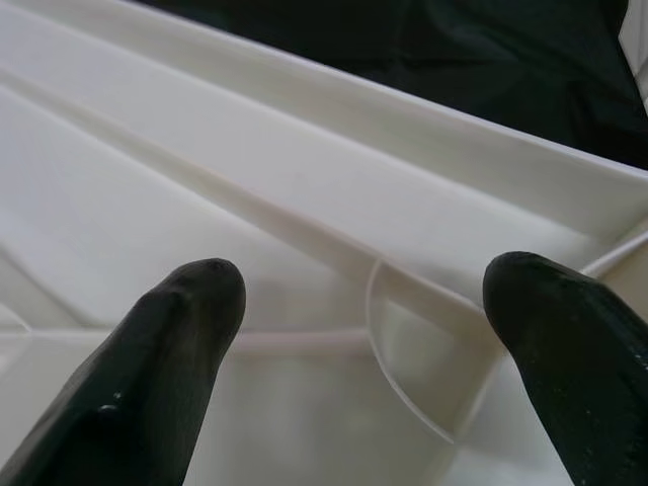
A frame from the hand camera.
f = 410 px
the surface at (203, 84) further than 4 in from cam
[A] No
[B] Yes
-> B
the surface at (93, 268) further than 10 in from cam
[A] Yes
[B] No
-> B
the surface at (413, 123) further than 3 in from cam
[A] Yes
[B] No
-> A
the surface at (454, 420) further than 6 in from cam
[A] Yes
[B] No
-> B
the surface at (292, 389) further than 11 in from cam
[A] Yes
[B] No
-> B
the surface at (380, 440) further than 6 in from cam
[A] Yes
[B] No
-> B
